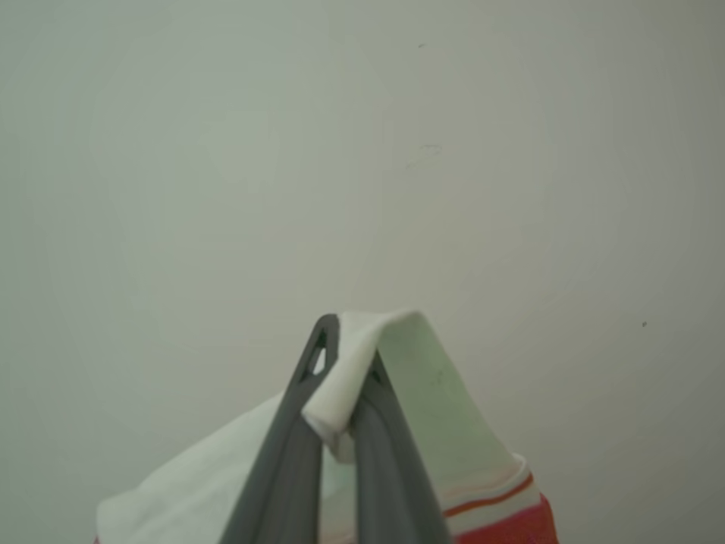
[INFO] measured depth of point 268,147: 38.8 cm
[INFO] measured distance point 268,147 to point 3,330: 37.7 cm
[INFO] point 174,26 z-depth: 38.0 cm
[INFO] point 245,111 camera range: 38.5 cm
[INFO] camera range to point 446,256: 39.6 cm
